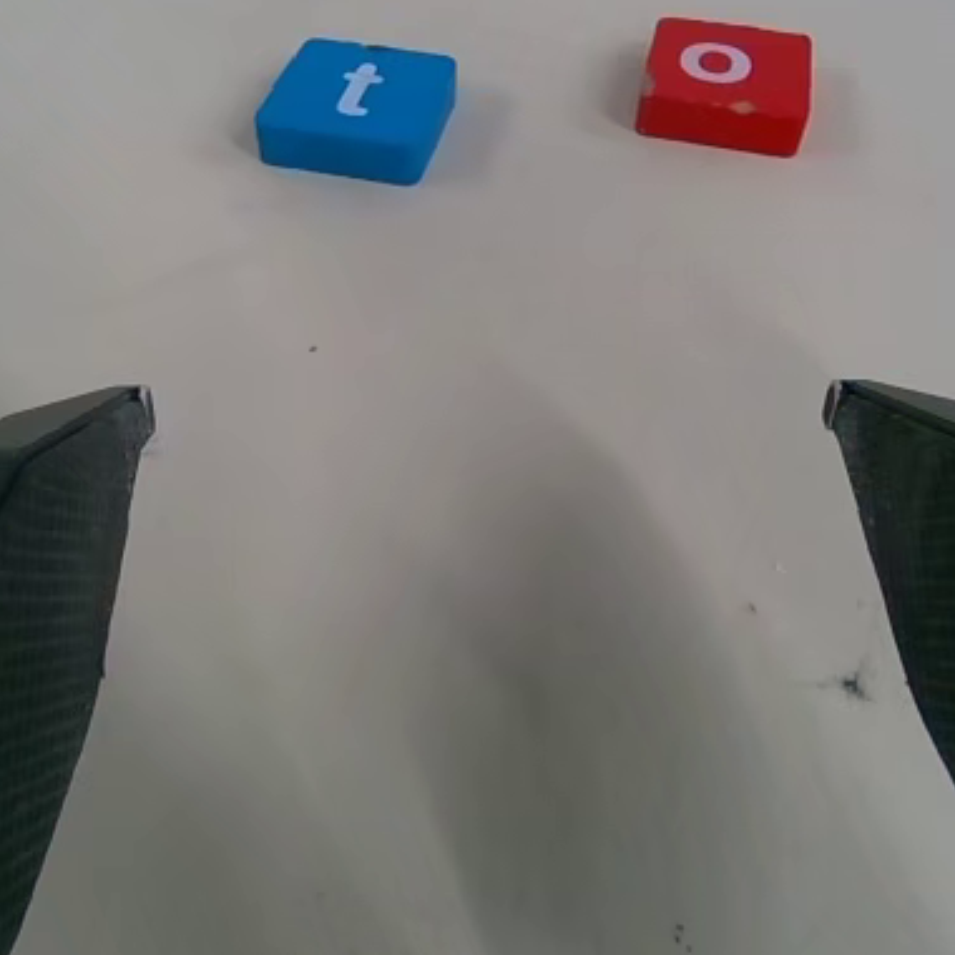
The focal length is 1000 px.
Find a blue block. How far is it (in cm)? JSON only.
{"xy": [350, 111], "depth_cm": 18.0}
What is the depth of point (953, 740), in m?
0.080
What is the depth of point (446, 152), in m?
0.189
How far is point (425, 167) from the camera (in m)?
0.181
